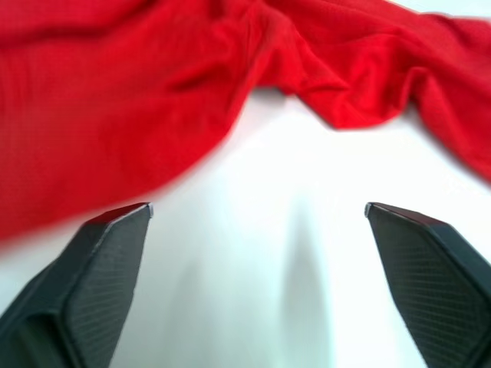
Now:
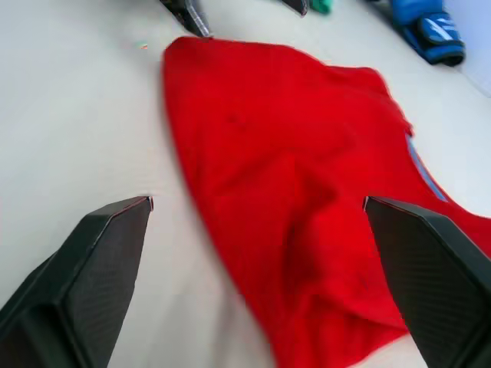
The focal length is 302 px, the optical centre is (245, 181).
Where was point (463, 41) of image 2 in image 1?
out of view
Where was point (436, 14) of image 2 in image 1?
out of view
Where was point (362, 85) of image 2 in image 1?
out of view
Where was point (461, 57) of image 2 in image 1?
out of view
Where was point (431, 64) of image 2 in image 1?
out of view
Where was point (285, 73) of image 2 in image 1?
out of view
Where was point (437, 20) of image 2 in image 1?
out of view
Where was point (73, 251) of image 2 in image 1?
on the gripper
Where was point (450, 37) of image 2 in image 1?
out of view
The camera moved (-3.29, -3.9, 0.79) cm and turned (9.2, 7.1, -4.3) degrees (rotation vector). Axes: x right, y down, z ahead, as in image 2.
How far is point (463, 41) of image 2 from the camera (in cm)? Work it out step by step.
Match in image 1: out of view, so can't triangulate
Depth by eye ≈ 58.5 cm
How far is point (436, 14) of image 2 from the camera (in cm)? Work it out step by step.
Match in image 1: out of view, so can't triangulate
Depth by eye ≈ 55.2 cm
